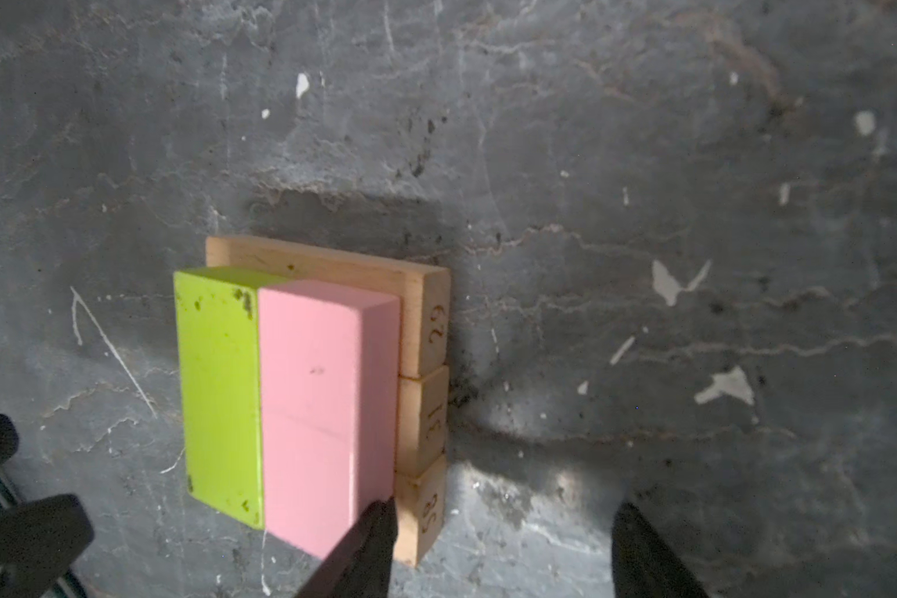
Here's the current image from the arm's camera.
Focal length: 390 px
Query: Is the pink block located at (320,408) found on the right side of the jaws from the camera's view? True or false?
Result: False
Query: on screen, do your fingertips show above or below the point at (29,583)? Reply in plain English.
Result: In the picture, the fingertips are above the point at (29,583).
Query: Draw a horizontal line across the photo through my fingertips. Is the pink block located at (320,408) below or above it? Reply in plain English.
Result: In the photo, the pink block located at (320,408) is above the fingertips.
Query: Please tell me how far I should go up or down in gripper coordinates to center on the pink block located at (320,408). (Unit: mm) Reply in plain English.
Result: The up/down move of the end effector in its own frame that lines it up with the pink block located at (320,408) is 28mm up.
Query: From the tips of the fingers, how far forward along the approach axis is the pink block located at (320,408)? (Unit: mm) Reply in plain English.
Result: Depth-wise, along the approach, the pink block located at (320,408) lies in front of the fingers by 5mm.
